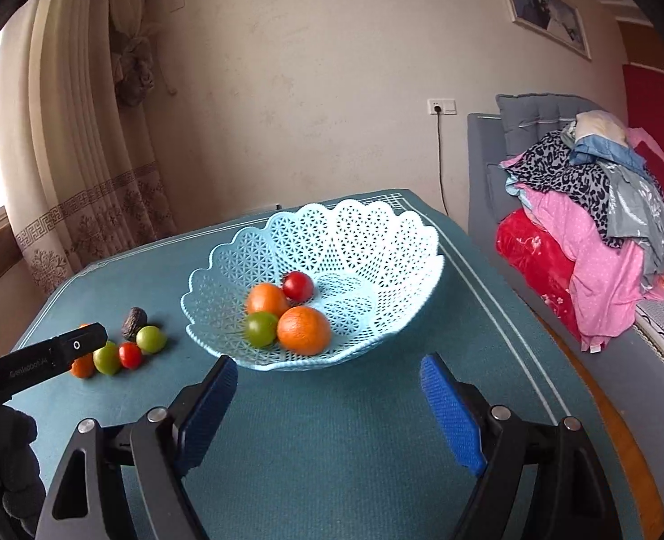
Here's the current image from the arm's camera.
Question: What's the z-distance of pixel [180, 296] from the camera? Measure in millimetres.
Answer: 309 mm.

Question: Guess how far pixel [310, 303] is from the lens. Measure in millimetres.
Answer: 252 mm.

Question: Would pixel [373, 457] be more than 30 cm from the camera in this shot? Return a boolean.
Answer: False

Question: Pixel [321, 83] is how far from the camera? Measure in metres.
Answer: 1.136 m.

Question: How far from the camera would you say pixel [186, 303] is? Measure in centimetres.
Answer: 19.8 cm.

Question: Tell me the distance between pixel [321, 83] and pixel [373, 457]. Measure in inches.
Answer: 56.7 in.

